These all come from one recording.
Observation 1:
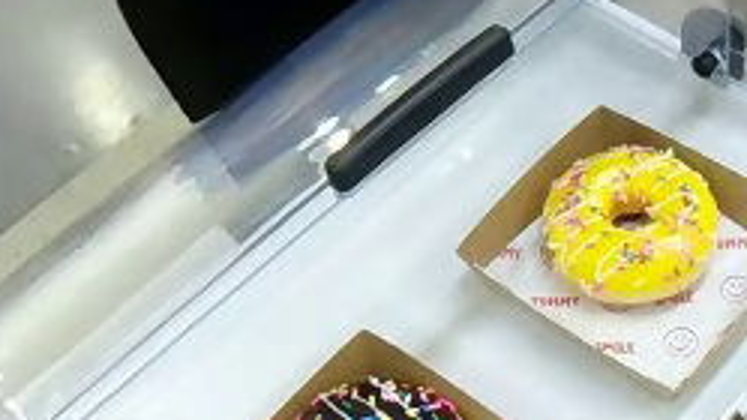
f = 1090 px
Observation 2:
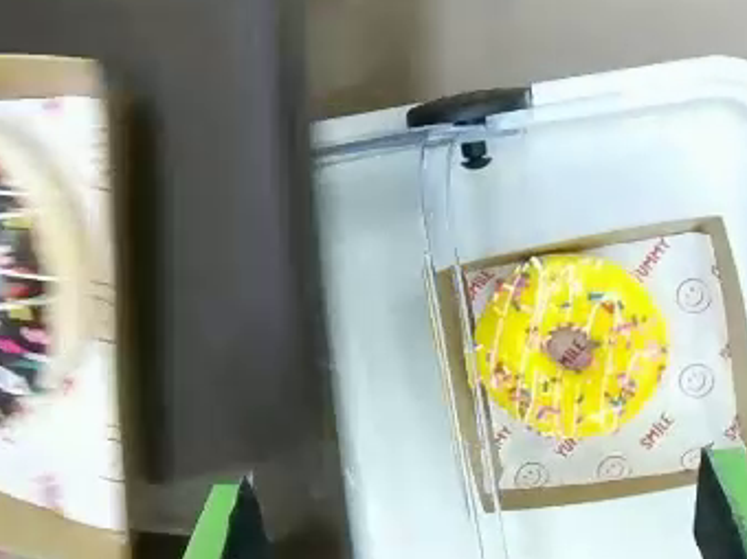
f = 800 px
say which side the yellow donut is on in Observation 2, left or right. Right.
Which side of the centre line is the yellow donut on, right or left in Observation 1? Right.
